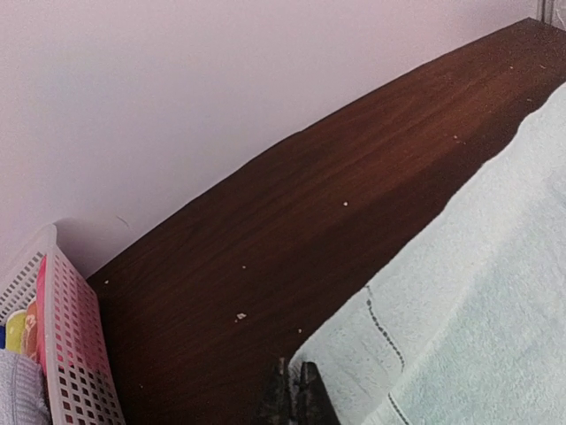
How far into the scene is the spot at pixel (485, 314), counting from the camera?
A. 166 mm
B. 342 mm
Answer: A. 166 mm
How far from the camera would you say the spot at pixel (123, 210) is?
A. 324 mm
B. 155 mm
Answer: A. 324 mm
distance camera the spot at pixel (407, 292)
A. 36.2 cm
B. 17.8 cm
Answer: B. 17.8 cm
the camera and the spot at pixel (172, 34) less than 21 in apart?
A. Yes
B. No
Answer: A. Yes
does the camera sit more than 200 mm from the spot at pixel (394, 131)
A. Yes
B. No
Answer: A. Yes
